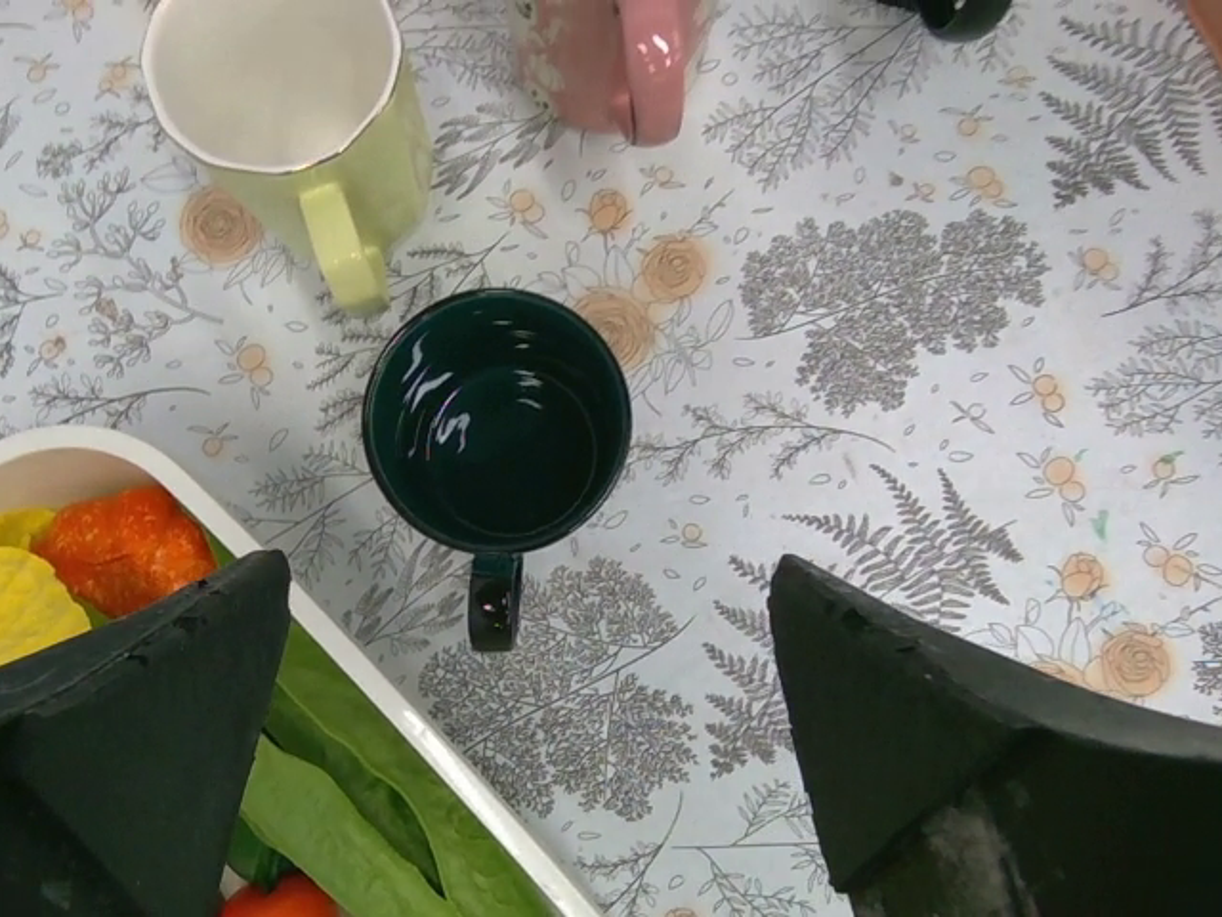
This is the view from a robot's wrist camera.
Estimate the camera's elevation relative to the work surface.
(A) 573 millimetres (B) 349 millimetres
(B)
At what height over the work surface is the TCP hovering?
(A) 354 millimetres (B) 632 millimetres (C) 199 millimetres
(C)
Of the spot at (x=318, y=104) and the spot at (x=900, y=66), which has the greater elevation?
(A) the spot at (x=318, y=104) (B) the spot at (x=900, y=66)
(A)
